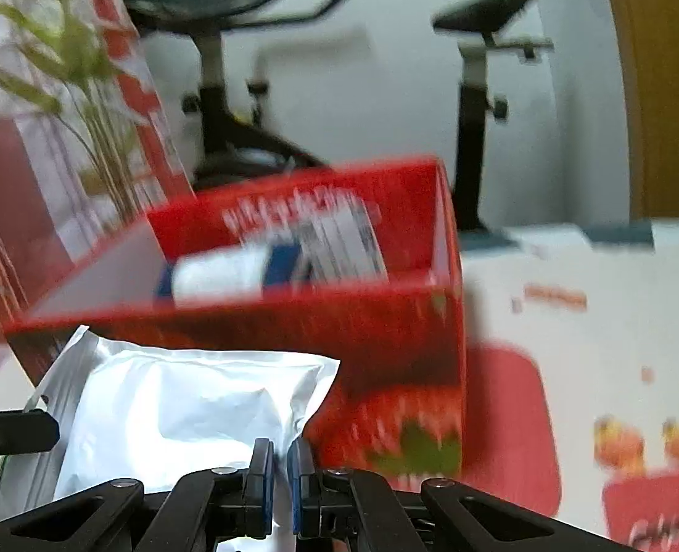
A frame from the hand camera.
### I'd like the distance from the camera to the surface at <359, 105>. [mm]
1212 millimetres

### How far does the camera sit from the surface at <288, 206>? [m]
0.425 metres

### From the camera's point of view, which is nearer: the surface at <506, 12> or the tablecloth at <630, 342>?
the tablecloth at <630, 342>

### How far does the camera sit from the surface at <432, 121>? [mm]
1193 millimetres

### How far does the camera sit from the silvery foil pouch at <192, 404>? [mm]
154 millimetres

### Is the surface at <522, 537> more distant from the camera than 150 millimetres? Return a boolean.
false

